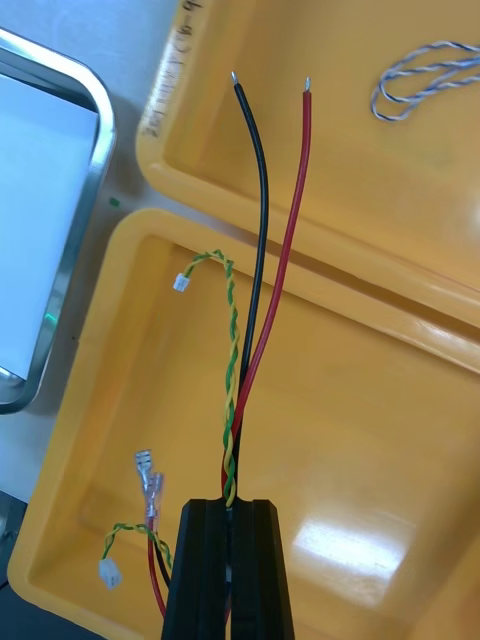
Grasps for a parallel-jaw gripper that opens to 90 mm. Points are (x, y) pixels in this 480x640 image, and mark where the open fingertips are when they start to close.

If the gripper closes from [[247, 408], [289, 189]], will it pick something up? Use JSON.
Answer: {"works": true}

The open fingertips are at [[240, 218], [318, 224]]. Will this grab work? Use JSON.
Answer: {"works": true}

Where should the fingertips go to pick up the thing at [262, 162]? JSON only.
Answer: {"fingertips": [[236, 202], [327, 192]]}

